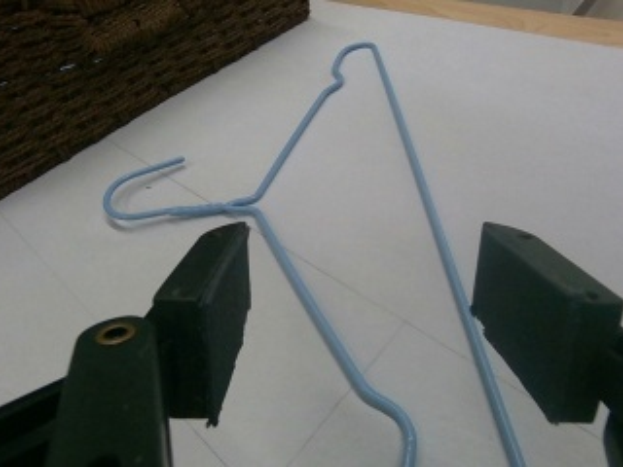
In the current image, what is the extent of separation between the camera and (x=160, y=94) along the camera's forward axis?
365mm

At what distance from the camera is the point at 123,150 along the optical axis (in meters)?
0.326

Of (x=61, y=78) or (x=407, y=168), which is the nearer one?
(x=407, y=168)

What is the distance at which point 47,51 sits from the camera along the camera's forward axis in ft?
0.946

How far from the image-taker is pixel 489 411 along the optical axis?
0.159m

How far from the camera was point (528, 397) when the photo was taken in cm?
15.9

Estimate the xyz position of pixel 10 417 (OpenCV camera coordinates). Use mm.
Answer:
(-44, 27, 63)

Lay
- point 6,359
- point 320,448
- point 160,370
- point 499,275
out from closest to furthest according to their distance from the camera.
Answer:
1. point 160,370
2. point 499,275
3. point 320,448
4. point 6,359

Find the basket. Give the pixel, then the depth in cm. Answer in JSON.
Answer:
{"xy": [59, 78], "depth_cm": 30.4}

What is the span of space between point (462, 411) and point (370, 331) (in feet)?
0.162

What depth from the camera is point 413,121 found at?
0.967 feet

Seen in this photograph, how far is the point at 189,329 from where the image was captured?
72 mm

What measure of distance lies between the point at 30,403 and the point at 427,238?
189 mm

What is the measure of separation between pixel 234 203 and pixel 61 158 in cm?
15.9

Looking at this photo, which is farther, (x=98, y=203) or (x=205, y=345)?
(x=98, y=203)

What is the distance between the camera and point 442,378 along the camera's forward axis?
17.0 cm

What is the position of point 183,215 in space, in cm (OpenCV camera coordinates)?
(-7.8, -1.1, 26.3)

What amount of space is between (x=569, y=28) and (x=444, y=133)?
234mm
